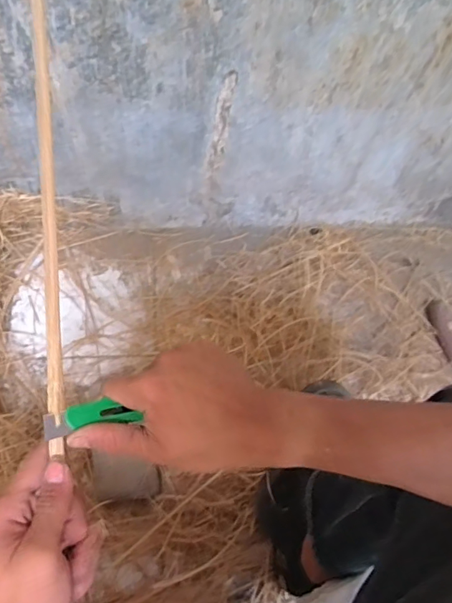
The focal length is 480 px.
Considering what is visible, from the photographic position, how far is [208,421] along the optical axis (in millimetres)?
333

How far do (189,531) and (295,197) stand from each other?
0.689 m

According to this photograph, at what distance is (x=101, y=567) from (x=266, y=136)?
0.786m

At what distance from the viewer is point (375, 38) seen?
0.753 meters

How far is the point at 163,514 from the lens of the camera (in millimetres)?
761

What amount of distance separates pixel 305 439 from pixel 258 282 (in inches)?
27.07

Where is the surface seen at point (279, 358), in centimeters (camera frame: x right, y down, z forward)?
(9.9, 11.5, 93.9)

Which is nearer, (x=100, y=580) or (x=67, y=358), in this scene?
(x=100, y=580)

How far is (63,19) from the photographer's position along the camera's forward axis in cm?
66.5

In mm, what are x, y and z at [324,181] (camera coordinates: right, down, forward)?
(194, -239, 1008)

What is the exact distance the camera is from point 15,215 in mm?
972

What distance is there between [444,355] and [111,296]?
689 millimetres

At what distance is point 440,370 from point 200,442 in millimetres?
780

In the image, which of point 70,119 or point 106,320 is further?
point 106,320

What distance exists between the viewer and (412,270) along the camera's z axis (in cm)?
109.5

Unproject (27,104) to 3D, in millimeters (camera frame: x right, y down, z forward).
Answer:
(-327, -318, 769)

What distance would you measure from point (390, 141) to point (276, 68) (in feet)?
0.926

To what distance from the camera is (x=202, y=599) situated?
731 millimetres

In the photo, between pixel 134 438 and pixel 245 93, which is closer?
pixel 134 438

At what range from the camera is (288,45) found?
743 mm

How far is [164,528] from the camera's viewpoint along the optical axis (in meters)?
0.761

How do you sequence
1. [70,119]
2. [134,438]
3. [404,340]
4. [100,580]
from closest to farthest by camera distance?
[134,438] → [100,580] → [70,119] → [404,340]

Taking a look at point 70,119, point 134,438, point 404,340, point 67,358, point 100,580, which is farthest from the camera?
point 404,340
